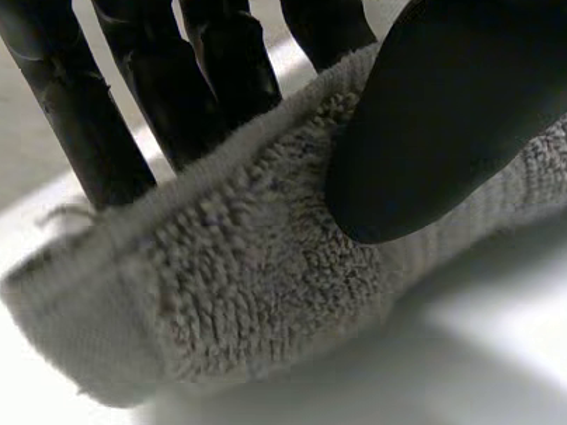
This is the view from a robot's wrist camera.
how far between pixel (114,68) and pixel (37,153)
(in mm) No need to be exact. 125 millimetres
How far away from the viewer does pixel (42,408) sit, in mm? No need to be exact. 214 millimetres
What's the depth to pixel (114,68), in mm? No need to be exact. 608 millimetres
